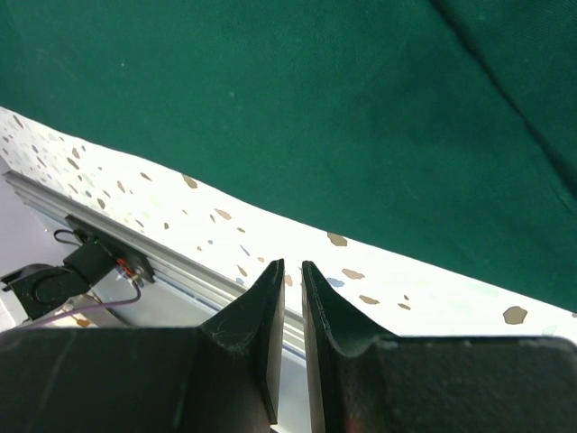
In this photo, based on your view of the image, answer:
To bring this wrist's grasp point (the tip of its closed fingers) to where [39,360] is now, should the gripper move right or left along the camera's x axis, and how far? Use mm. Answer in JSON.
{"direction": "left", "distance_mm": 22}

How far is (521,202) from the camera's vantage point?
17.1 cm

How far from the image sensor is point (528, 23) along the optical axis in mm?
128

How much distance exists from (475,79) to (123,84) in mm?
262

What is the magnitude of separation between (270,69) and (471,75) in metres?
0.107

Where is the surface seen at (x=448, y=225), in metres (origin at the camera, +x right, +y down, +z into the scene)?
(0.089, 0.002, 0.205)

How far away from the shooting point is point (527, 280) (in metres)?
0.189

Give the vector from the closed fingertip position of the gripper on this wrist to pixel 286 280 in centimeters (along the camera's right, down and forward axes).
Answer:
(-0.8, 4.0, 20.7)

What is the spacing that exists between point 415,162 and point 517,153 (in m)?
0.048

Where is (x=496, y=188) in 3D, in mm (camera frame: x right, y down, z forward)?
(99, -16, 174)

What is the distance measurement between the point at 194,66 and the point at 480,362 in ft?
0.805

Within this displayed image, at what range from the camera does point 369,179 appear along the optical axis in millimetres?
215

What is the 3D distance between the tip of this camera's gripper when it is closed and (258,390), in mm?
83

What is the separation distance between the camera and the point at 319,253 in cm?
29.6

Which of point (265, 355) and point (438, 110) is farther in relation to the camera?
point (438, 110)

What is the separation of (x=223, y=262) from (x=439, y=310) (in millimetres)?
241

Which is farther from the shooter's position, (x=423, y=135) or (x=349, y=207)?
(x=349, y=207)

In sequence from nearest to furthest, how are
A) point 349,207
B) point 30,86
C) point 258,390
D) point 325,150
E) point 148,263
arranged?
point 258,390, point 325,150, point 349,207, point 30,86, point 148,263

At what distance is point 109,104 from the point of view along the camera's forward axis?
317 mm

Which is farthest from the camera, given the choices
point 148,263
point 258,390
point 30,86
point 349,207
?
point 148,263

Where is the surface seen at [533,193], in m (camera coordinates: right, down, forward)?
(0.112, -0.013, 0.165)

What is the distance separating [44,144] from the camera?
470 millimetres

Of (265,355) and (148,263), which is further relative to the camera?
(148,263)

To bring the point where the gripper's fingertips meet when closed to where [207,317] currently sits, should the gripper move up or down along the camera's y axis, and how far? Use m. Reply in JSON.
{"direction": "down", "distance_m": 0.135}

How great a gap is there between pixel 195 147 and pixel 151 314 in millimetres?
589

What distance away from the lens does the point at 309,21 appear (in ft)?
0.561

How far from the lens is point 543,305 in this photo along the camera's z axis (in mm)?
209
